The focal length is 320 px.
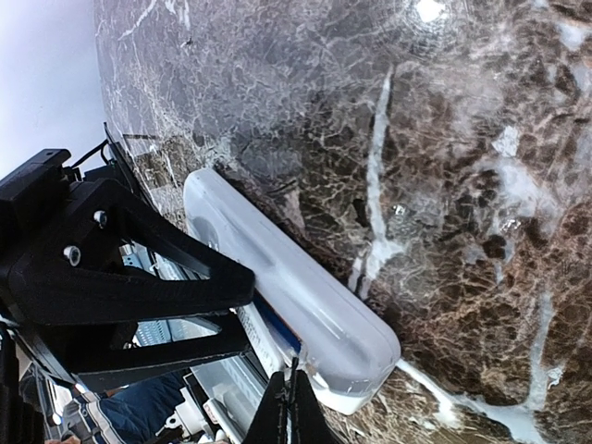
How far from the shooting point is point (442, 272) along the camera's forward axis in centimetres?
7.2

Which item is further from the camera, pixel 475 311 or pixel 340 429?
pixel 340 429

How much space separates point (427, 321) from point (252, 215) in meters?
0.075

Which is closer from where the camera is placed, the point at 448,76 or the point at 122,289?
the point at 448,76

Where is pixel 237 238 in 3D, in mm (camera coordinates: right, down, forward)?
(-19, 6, 121)

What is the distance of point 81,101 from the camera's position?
509mm

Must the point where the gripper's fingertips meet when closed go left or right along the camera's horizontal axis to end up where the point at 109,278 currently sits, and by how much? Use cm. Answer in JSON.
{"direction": "left", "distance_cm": 5.6}

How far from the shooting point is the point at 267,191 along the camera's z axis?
0.415ft

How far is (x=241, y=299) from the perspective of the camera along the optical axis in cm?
10.3

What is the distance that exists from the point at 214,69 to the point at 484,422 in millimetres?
170

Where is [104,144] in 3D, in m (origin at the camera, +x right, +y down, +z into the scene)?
(-0.316, -0.134, 0.473)

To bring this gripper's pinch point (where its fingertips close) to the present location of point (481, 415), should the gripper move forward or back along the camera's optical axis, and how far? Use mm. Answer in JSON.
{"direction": "back", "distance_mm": 23}

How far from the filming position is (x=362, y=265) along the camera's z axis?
0.316ft

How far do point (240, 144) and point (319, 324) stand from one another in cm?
8.1

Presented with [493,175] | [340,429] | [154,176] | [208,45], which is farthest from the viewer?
[154,176]

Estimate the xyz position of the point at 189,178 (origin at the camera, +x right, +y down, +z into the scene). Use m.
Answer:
(-0.048, -0.021, 0.149)

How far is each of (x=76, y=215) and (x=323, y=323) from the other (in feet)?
0.310

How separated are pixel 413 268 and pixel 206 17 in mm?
132

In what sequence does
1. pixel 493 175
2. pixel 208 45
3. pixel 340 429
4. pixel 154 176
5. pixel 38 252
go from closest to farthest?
pixel 493 175, pixel 38 252, pixel 208 45, pixel 340 429, pixel 154 176

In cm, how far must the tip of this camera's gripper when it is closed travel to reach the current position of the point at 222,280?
4.1

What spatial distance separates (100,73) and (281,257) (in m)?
0.574

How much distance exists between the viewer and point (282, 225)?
0.126 metres

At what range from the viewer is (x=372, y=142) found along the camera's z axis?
77 millimetres

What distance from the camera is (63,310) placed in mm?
79

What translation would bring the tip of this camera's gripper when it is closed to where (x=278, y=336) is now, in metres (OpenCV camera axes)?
(-0.003, -0.012, 0.012)

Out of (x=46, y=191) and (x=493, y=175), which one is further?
(x=46, y=191)

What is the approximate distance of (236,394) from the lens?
12.95 inches
